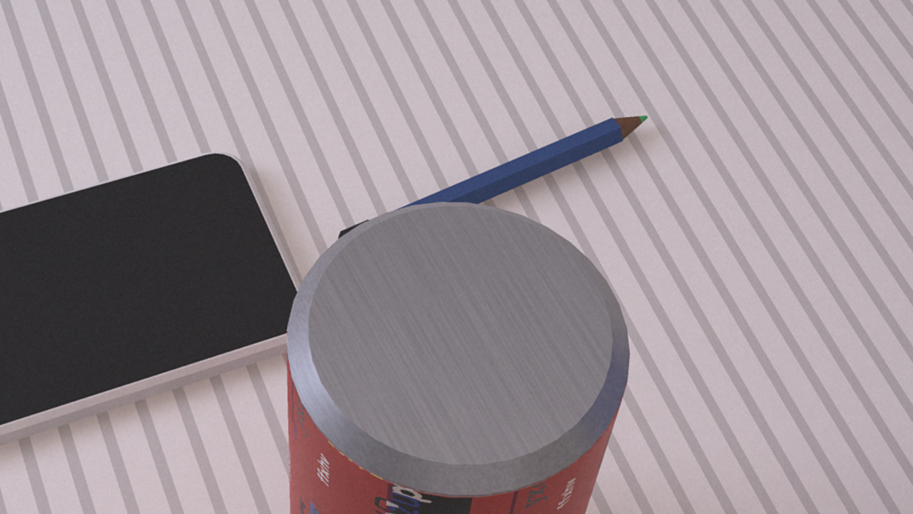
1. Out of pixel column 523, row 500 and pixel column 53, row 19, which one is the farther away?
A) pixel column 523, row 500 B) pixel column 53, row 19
B
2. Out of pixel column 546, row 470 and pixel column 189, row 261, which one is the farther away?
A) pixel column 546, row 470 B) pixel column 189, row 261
B
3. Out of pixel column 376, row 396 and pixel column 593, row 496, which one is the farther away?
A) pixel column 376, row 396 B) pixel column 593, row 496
B
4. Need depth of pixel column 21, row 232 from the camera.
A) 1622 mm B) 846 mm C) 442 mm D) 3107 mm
C
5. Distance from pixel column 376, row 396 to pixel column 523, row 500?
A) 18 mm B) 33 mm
B
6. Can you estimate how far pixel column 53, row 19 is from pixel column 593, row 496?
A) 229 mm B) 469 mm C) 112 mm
A
